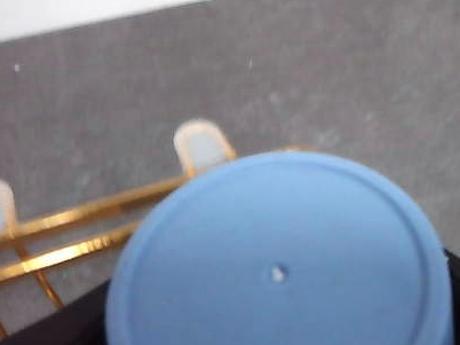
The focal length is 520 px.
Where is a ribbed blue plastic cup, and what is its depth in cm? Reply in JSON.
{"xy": [280, 300], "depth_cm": 8.3}
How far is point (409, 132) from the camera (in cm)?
42.7
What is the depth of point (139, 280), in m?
0.088
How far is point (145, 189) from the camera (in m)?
0.384
